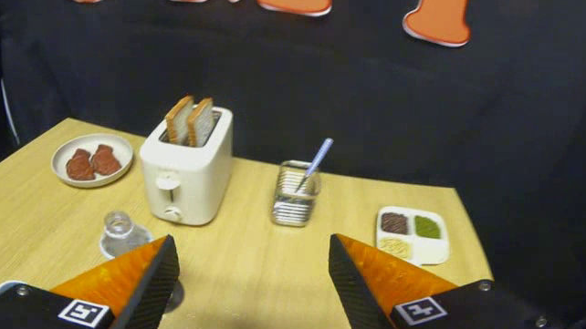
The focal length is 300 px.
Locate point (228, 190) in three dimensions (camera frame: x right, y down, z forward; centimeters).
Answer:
(-12.8, 6.1, 59.5)

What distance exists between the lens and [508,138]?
0.57 meters

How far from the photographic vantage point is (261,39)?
0.53 metres

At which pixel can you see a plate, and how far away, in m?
(91,159), 0.553 m

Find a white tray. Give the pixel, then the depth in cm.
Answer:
(413, 233), 50.8 cm

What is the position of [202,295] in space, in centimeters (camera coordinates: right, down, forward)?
(-11.6, 21.3, 36.5)

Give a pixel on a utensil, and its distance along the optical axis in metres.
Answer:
[319,154], 0.537 metres

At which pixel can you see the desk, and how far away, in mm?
(246, 292), 388 mm

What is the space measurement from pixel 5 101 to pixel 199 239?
1.05 meters

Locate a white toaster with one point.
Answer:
(187, 177)

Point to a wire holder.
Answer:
(294, 196)

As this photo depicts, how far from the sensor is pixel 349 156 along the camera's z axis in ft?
2.19

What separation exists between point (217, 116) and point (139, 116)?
0.31 metres

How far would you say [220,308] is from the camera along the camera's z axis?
35.4cm

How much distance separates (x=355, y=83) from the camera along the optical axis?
0.56m

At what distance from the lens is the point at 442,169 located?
0.65 metres

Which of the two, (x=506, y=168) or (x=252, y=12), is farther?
(x=506, y=168)

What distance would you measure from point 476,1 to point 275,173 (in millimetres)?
608

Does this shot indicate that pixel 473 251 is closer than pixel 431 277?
No

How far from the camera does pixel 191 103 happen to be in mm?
523

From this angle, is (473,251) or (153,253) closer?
(153,253)

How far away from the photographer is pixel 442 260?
1.518 feet

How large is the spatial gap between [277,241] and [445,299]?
1.393 feet
